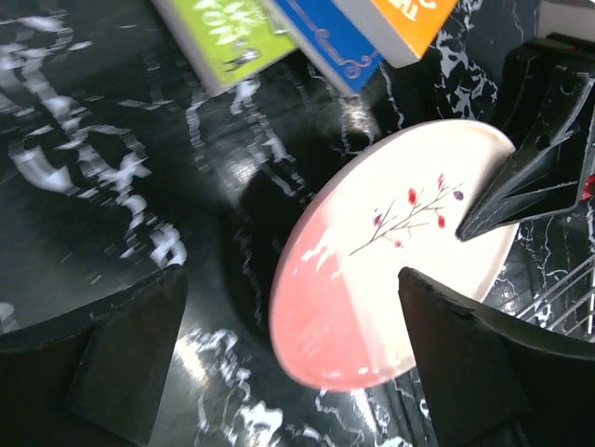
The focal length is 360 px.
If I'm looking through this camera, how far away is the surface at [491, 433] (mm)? 81 millimeters
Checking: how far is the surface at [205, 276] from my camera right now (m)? 0.228 meters
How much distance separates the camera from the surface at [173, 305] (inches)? 5.2 inches
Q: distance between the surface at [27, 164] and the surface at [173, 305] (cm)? 11.8 centimeters
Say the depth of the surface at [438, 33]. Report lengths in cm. 26.3 centimeters
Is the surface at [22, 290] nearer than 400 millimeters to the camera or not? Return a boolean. true
